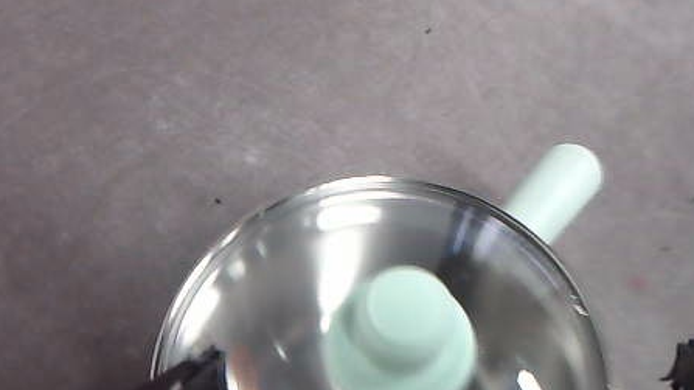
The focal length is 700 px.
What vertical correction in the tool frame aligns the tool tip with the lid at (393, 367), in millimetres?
down 54

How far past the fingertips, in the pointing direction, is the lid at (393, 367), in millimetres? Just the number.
79

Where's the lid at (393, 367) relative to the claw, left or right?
left

